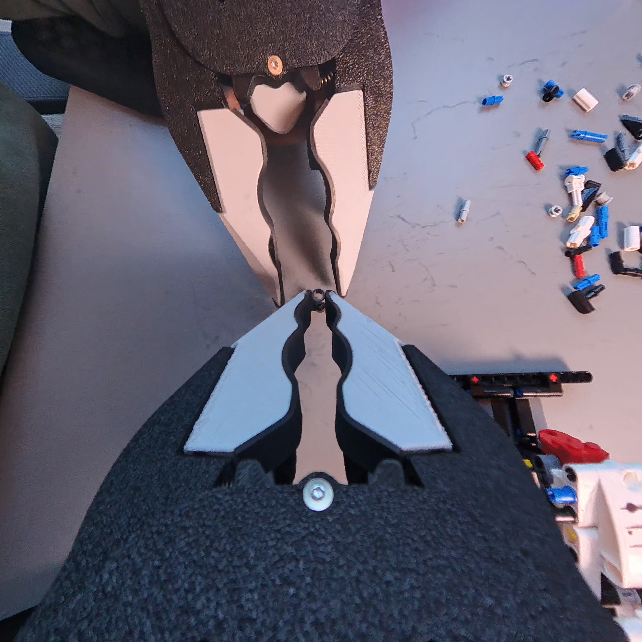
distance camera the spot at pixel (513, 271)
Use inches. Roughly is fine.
8 inches
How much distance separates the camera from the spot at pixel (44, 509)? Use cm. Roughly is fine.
17 centimetres
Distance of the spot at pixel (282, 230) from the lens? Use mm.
197 millimetres
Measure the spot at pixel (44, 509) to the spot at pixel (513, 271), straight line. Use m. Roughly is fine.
0.35 metres
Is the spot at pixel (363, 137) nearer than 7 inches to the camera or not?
yes
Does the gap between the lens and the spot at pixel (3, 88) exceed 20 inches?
no
